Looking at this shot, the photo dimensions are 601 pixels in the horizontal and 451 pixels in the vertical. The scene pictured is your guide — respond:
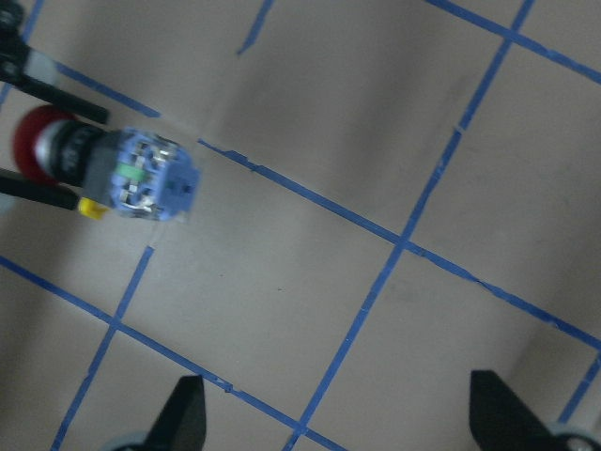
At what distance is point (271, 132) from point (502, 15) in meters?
0.266

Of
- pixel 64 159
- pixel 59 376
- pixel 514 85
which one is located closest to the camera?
pixel 64 159

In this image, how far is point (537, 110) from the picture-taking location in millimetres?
447

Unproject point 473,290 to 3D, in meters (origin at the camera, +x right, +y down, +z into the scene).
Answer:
(0.182, 0.069, 0.465)

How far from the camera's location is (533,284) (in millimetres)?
458

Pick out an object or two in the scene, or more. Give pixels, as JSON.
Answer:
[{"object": "button", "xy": [122, 175]}]

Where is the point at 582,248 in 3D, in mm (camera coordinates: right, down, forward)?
(290, 24, 451)

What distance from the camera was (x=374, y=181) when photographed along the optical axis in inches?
18.49

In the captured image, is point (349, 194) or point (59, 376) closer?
point (349, 194)

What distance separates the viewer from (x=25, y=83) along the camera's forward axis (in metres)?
0.321

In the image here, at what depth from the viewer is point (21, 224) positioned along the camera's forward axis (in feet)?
1.696

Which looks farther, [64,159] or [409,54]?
[409,54]

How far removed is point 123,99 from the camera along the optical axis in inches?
19.45

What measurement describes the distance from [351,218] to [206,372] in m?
0.243

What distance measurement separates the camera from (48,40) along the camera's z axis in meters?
0.499

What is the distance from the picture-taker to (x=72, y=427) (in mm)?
526

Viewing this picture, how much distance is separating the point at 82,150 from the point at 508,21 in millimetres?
421

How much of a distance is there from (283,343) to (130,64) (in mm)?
358
